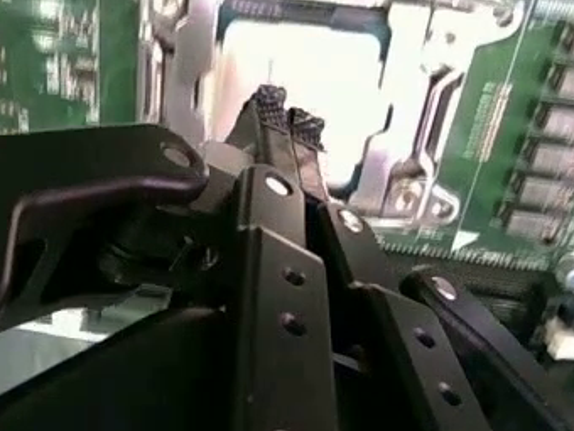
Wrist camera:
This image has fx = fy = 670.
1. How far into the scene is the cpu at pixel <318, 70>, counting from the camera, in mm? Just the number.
168
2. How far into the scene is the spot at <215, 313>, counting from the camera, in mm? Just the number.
90
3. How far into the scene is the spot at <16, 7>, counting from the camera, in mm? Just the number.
169
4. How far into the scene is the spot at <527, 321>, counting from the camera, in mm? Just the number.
209
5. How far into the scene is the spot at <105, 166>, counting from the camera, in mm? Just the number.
97
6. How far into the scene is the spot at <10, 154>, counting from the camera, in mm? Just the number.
88
